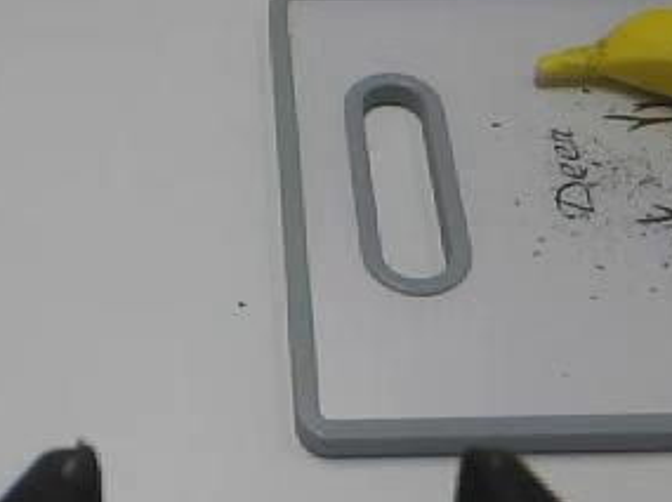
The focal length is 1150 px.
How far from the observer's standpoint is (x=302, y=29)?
490 mm

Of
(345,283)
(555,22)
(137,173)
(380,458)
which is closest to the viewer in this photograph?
(380,458)

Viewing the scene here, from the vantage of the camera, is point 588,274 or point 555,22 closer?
point 588,274

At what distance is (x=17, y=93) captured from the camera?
0.46m

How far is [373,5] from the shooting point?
0.50 metres

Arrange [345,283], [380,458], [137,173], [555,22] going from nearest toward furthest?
1. [380,458]
2. [345,283]
3. [137,173]
4. [555,22]

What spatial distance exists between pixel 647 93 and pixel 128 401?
0.801 feet

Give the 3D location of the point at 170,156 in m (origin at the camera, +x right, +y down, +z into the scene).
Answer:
(-0.064, -0.037, 0.447)

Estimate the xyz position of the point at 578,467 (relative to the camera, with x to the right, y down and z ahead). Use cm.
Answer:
(7.7, 6.9, 37.9)

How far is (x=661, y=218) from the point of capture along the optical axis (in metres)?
0.44

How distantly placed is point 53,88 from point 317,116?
0.11 m

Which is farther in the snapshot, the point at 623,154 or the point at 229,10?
the point at 229,10

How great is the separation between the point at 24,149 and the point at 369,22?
0.15 m

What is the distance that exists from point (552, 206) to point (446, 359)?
0.267 feet

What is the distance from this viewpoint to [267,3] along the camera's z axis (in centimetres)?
50.6

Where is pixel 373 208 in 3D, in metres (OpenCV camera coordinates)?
(0.014, -0.016, 0.430)

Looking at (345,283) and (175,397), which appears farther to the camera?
(345,283)

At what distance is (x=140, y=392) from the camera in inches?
15.04

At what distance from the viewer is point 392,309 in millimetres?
403

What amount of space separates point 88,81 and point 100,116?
0.02m

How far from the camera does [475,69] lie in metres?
0.48

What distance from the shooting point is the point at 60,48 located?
0.48m

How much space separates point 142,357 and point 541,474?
13.6 cm
